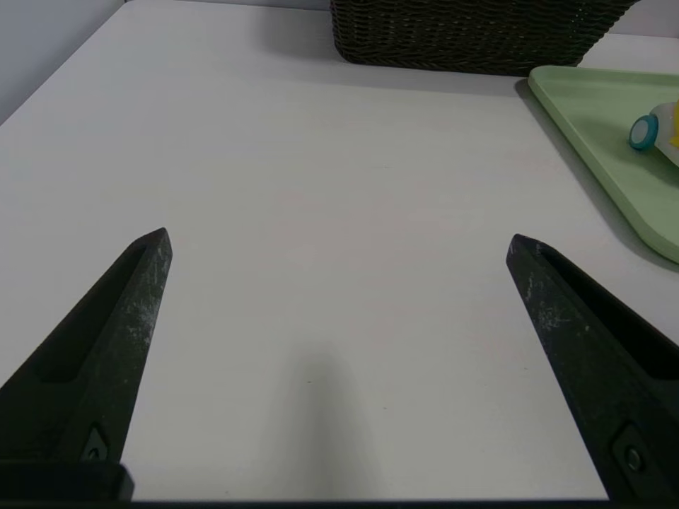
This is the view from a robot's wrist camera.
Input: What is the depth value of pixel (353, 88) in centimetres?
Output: 40.9
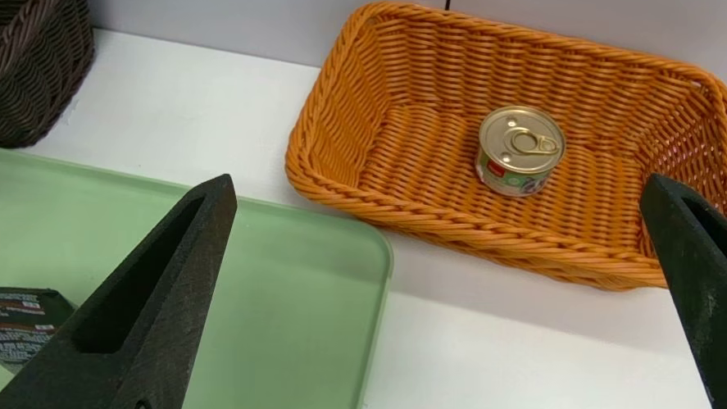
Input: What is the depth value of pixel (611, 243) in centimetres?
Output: 39.6
